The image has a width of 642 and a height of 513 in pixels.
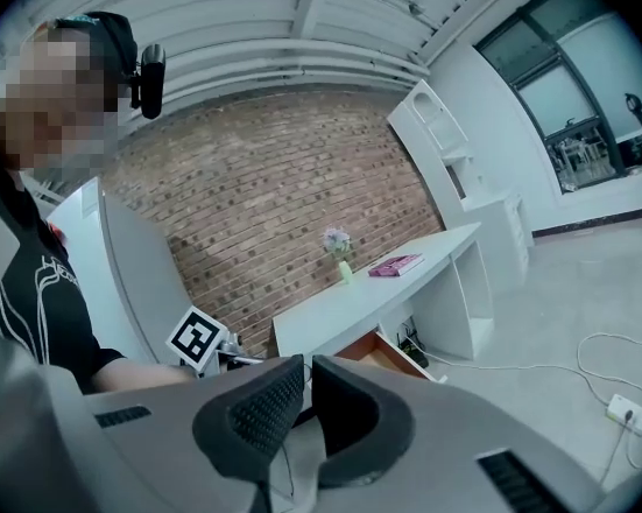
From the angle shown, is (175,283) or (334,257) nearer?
(175,283)

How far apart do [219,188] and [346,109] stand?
1470 mm

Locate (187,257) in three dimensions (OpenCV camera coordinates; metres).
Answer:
(-0.819, -0.003, 0.905)

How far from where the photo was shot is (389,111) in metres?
1.726

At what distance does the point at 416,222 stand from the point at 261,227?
1361mm

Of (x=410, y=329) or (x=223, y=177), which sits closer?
(x=223, y=177)

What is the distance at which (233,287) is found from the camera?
97.9cm

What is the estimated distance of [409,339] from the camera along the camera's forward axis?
1.168m

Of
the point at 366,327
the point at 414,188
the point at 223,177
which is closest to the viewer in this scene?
the point at 366,327

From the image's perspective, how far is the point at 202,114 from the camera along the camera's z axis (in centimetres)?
102.5

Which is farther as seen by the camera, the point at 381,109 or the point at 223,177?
the point at 381,109

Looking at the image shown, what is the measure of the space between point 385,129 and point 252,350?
232.4 centimetres

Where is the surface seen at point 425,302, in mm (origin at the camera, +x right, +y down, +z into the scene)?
(683, 291, 1039)

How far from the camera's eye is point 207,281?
0.932 metres

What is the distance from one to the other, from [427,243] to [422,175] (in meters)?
1.089

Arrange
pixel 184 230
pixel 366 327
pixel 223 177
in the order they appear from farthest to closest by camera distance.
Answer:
pixel 223 177 > pixel 184 230 > pixel 366 327

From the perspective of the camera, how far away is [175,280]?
752 millimetres

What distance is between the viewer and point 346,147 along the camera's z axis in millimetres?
1396

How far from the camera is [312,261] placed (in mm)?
1165

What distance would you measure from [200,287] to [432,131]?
222.2 cm

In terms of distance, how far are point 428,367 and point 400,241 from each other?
97.4cm

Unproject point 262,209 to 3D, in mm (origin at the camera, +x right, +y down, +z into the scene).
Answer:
(-379, -314, 1098)

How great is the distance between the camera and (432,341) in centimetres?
108.5
